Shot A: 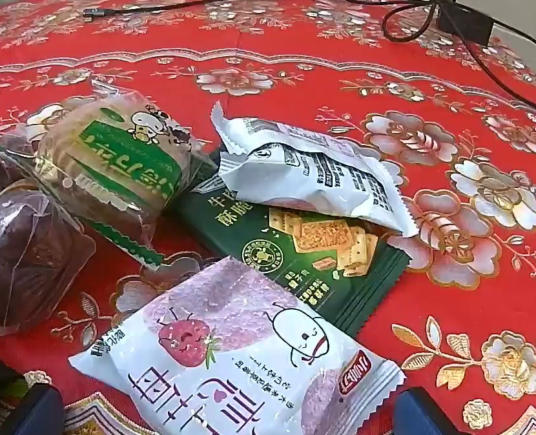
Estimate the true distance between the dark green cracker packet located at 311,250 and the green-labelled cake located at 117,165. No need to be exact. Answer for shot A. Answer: Roughly 7 cm
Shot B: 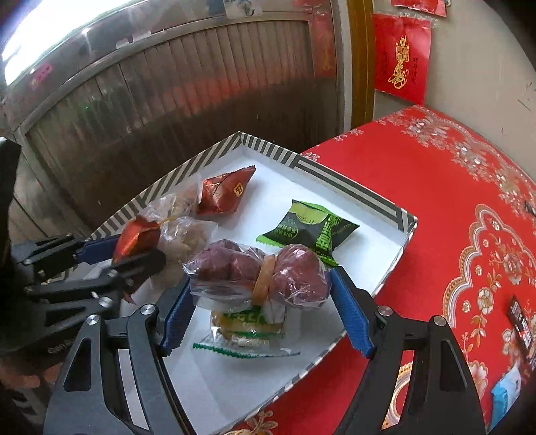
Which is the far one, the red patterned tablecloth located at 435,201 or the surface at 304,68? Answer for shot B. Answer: The surface at 304,68
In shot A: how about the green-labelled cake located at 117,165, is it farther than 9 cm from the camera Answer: Yes
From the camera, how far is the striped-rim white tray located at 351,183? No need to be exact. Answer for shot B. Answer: Roughly 16 cm
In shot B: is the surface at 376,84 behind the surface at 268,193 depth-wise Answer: Yes
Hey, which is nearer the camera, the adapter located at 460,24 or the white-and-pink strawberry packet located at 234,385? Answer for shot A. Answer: The white-and-pink strawberry packet
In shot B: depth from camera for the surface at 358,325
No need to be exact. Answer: Roughly 7 cm
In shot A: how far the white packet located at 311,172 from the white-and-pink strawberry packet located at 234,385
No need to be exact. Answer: Roughly 8 cm
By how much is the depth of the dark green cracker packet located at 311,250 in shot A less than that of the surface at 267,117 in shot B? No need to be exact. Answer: 28 cm
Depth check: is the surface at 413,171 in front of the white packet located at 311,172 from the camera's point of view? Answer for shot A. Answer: No
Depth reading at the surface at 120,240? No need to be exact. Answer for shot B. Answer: Roughly 13 cm
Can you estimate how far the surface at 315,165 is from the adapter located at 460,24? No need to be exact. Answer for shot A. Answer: Roughly 39 cm
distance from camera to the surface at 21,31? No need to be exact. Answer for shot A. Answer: Roughly 35 cm
